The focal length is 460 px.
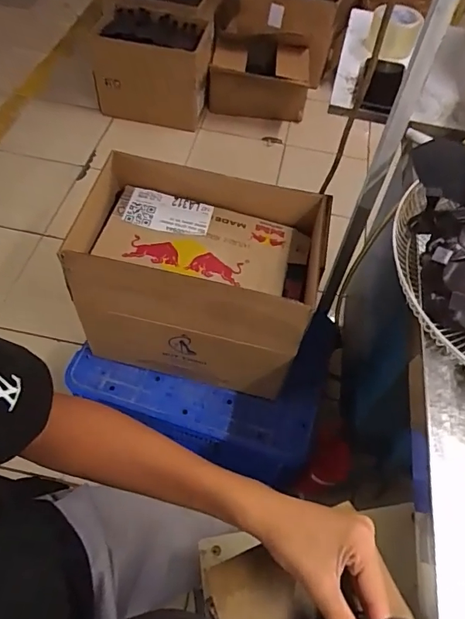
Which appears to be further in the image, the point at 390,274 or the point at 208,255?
the point at 390,274

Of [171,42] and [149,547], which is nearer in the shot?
[149,547]

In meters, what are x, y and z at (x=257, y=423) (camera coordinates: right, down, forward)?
(0.057, 0.254, 1.025)

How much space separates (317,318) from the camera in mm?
1142

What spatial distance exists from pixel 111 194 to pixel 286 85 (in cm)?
136.8

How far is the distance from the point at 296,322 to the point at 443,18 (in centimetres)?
48.9

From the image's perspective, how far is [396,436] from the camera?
104.9 centimetres

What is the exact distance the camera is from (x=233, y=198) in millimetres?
962

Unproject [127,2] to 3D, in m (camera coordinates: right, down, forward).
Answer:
(-0.464, -1.365, 2.040)

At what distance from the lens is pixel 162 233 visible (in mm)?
942

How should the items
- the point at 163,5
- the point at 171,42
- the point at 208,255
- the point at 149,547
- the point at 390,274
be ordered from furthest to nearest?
the point at 163,5 > the point at 171,42 > the point at 390,274 > the point at 208,255 > the point at 149,547

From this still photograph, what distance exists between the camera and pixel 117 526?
58.7 centimetres

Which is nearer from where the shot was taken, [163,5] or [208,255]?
[208,255]

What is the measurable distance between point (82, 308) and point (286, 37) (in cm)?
189.1

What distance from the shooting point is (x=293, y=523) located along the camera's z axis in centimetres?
37.2

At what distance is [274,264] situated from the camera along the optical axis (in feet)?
3.089

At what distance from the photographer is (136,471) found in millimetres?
426

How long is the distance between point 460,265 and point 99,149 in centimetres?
180.9

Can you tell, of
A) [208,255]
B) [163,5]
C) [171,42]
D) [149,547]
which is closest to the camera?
[149,547]

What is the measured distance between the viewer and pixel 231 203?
0.978 meters

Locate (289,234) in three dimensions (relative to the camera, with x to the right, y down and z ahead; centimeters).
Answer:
(12.1, -15.8, 97.3)

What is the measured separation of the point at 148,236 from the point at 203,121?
131.9cm

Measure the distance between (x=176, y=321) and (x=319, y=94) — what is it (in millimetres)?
1919
